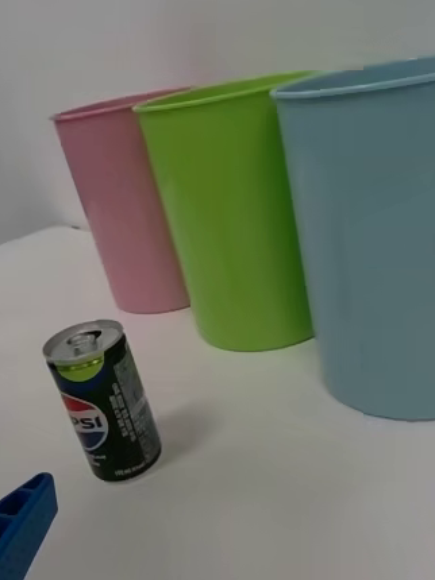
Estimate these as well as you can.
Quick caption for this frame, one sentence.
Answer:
A Pepsi can stands on a white surface in front of pink, green and blue bins.
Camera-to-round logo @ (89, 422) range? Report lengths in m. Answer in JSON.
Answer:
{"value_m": 0.345}
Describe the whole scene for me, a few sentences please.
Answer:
Three plastic bins in pink, green and blue stand in a row on a white surface against a pale wall. A dark Pepsi can with a green band near its top stands in front of them on the left. Part of a blue gripper finger shows at the lower left edge.
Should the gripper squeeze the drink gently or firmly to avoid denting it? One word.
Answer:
Gently
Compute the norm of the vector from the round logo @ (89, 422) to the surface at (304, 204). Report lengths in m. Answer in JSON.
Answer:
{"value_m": 0.200}
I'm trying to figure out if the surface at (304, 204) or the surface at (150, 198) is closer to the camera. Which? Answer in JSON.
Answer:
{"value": "surface at (304, 204)"}
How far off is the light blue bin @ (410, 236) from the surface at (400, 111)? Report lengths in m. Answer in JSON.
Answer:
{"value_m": 0.071}
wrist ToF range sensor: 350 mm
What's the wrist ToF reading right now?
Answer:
350 mm
